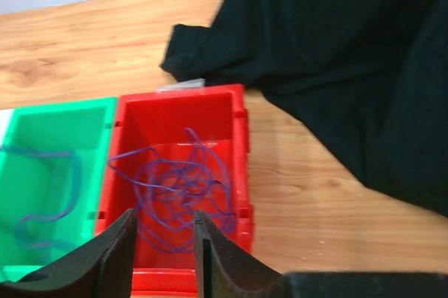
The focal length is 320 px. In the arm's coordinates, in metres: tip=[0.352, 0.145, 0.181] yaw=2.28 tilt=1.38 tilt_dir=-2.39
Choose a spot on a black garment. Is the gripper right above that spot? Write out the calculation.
Black garment: at (376, 67)
Going straight down, the gripper lands at: (214, 284)
Gap right in the image ≈ 0.179 m
Gap up in the image ≈ 0.197 m
Image right, in the arm's axes = (cos(yaw), sin(yaw)) = (cos(2.28), sin(2.28)) = (-0.651, 0.759)
Image up, in the arm's axes = (-sin(yaw), cos(yaw)) = (-0.759, -0.651)
Move = gap right · image right + gap up · image up = 0.179 · (-0.651, 0.759) + 0.197 · (-0.759, -0.651) = (-0.266, 0.008) m
New position = tip + move = (0.352, 0.145) + (-0.266, 0.008) = (0.086, 0.153) m
Distance to move = √((-0.266)² + 0.008²) = 0.266 m
Lined up (within 0.02 m)? 0.266 ≥ 0.02, so no
